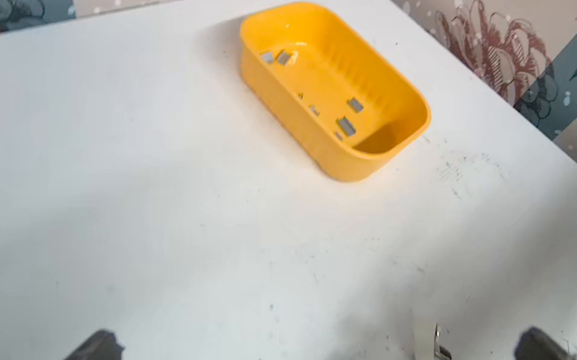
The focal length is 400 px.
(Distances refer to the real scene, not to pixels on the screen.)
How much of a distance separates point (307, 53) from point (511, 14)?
0.372m

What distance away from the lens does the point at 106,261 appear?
369mm

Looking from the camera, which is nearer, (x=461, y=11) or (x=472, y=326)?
(x=472, y=326)

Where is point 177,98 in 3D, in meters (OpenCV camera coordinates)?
(-0.130, -0.093, 0.482)

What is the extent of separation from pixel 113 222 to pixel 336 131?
27.1 cm

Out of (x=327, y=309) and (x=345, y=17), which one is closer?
(x=327, y=309)

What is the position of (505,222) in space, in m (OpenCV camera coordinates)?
(0.278, 0.048, 0.513)

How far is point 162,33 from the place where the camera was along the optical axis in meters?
0.534

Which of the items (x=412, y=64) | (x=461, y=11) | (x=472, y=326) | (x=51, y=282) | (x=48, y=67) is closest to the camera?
(x=51, y=282)

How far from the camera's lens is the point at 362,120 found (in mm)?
538

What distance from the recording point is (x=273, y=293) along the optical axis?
390mm

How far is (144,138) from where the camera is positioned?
44.1cm

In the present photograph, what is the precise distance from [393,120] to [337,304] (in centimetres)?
24.8

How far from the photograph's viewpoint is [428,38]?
71.0 cm

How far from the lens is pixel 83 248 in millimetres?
370

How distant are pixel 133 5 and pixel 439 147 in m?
0.478

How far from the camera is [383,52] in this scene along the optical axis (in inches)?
25.41

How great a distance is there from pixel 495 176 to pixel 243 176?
35.5 cm

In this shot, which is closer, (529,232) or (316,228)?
(316,228)

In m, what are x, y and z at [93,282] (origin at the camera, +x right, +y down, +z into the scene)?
(-0.157, 0.075, 0.358)

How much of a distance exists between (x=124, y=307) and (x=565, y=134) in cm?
71.3

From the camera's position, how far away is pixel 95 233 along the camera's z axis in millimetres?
379

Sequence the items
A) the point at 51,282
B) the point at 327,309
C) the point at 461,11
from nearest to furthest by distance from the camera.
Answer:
the point at 51,282 < the point at 327,309 < the point at 461,11
